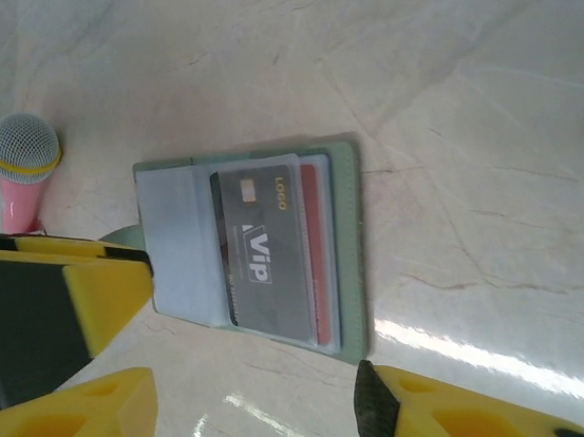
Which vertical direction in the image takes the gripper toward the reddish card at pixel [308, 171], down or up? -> up
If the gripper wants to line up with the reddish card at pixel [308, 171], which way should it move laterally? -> right
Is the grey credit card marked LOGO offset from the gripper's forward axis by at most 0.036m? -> yes
